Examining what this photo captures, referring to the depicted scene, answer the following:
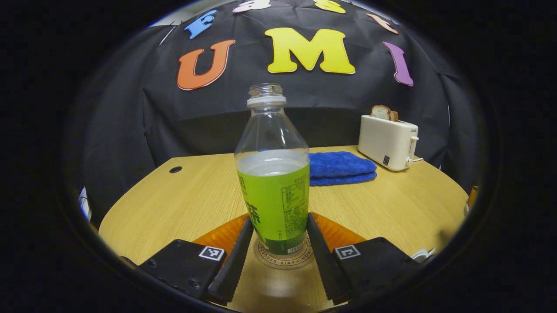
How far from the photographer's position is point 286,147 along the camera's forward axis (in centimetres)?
9.6

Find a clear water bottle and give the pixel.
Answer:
(273, 191)

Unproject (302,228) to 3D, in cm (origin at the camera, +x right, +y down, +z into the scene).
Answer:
(2.4, 7.6, 11.8)

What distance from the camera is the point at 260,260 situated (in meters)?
0.130

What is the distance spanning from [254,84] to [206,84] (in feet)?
0.643

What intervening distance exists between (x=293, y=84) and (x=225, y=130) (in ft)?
1.027

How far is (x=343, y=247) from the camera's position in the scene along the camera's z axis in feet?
0.225

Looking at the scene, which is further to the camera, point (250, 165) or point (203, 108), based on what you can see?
point (203, 108)

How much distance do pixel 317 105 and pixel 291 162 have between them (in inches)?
16.83

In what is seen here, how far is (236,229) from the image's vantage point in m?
0.110

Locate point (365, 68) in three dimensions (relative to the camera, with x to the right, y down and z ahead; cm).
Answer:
(36.8, -43.2, 37.1)

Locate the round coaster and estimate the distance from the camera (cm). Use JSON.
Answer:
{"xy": [283, 263], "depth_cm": 12.4}

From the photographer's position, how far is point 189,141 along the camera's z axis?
50.0 cm

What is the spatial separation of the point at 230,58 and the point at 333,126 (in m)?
0.505

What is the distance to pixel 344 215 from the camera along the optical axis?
0.195m

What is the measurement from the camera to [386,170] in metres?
0.317

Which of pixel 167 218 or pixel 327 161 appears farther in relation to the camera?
pixel 327 161

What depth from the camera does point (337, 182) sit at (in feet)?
0.914

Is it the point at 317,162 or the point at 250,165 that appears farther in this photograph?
the point at 317,162
